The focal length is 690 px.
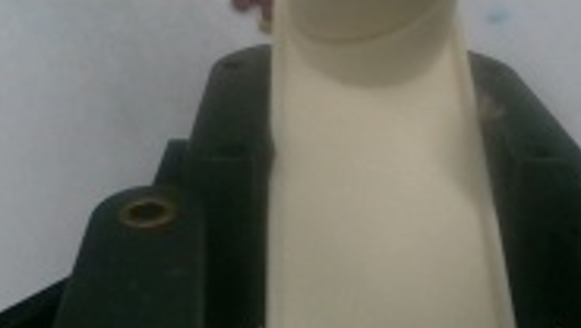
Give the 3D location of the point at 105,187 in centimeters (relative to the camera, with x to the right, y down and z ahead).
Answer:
(-5.4, 0.6, 20.2)

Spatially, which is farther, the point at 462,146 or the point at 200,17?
the point at 200,17

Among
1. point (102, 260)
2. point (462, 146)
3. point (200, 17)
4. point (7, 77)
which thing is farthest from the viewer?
point (200, 17)

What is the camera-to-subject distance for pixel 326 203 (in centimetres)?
8.5

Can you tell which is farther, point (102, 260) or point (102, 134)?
point (102, 134)

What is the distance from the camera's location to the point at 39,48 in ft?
0.73

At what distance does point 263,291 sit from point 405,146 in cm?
2.6

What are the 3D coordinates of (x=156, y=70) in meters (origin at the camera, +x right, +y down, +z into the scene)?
(-0.044, -0.031, 0.223)

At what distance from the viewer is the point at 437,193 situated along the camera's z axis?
0.280 ft

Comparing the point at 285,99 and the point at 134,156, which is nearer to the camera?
the point at 285,99

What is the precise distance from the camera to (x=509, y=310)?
0.257 feet

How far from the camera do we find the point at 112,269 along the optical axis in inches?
2.59

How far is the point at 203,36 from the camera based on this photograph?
23.3 centimetres

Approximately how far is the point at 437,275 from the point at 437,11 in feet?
0.12

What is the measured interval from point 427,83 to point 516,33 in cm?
17.8

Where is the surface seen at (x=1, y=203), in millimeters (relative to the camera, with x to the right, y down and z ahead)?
(-81, 11, 196)

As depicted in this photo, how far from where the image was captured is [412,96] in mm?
93

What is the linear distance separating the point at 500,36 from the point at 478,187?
18.3cm

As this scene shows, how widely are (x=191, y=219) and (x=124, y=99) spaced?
152mm

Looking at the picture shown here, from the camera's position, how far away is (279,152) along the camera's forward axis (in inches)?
3.52

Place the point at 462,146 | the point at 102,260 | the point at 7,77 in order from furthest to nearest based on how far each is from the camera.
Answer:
the point at 7,77, the point at 462,146, the point at 102,260

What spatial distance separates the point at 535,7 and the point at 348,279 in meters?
0.21

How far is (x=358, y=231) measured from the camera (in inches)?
3.28
